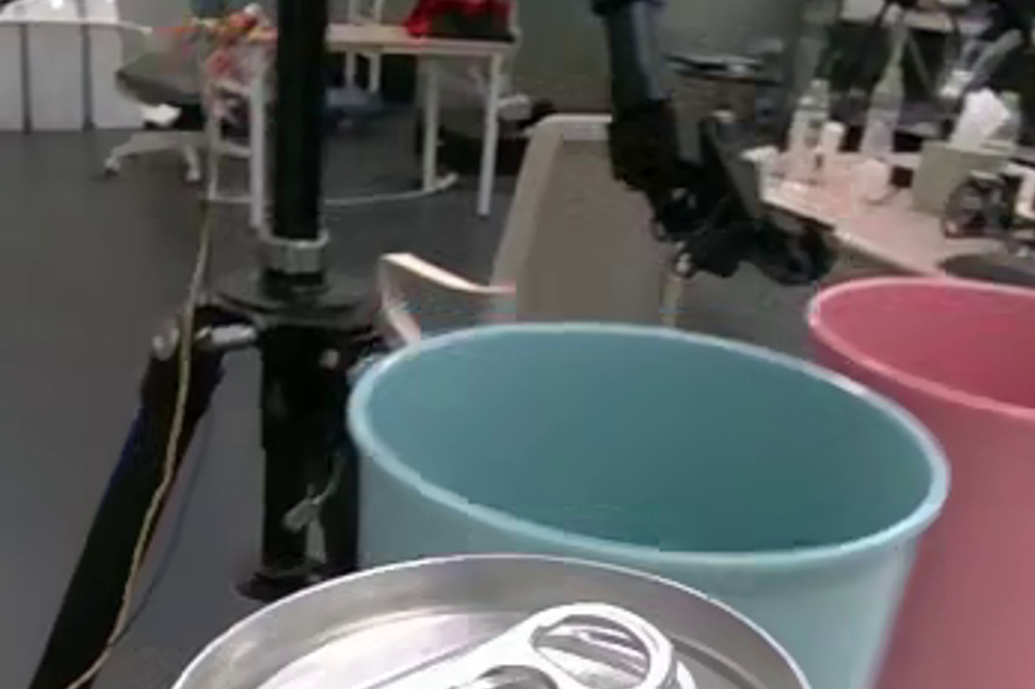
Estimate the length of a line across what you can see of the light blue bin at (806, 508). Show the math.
True span ~ 16.2 cm
Edges: (402, 356), (890, 631)
Span in the image = sqrt((890 - 402)**2 + (631 - 356)**2) = 560 px
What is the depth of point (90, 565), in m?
0.76
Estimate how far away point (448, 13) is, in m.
4.57
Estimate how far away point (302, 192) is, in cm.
71.8
